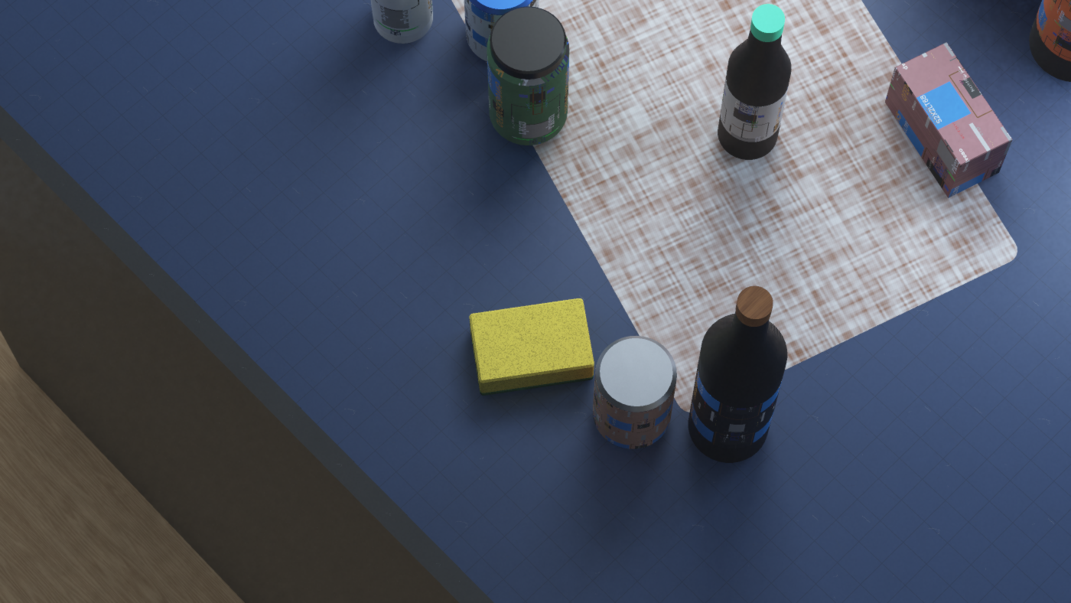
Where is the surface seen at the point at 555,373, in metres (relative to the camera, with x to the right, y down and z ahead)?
(0.019, 0.067, 2.278)

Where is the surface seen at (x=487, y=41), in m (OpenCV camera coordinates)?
(-0.045, -0.246, 2.300)

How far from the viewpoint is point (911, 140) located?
240.4 centimetres

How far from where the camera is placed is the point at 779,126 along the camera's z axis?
238.0 centimetres

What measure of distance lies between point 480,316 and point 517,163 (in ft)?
0.608

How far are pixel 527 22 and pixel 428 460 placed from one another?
42.2cm

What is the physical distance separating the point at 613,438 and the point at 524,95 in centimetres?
33.6

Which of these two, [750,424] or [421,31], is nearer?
[750,424]

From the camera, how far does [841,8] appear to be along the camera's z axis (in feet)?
8.089

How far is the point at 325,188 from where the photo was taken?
94.00 inches

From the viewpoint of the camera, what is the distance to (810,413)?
2.298 metres

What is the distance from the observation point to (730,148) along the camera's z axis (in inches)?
94.17

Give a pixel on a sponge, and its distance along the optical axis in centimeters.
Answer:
(532,347), 228.4 centimeters

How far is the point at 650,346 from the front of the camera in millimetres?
2206

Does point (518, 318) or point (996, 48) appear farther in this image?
point (996, 48)

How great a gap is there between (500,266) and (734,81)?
0.290m

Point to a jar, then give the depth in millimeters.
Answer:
(528, 76), 2271 millimeters

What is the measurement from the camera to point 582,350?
2282 millimetres
